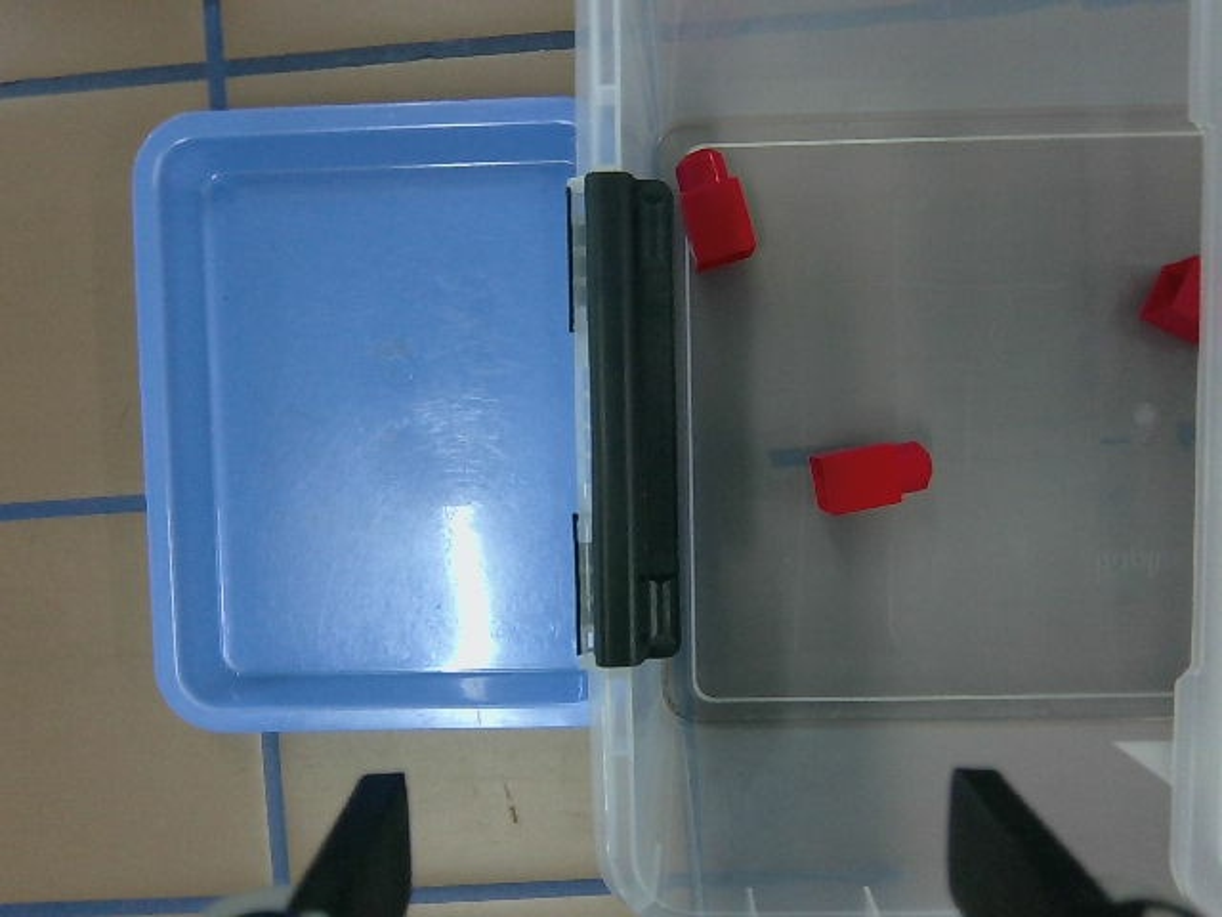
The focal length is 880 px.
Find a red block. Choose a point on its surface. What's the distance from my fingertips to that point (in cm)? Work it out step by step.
Where the fingertips would meet: pixel (684, 779), depth ≈ 16.0 cm
Red block: pixel (718, 228), depth ≈ 45.5 cm
Ahead = object depth − fingertip depth = 45.5 − 16.0 = 29.5 cm
Right of the fingertips ≈ 4.0 cm
Down from the fingertips ≈ -17.7 cm
Distance = √(ahead² + right² + down²) = √(29.5² + 4.0² + (-17.7)²) = 34.6 cm
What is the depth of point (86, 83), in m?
0.504
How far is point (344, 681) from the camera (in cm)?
50.5
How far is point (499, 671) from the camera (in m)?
0.505
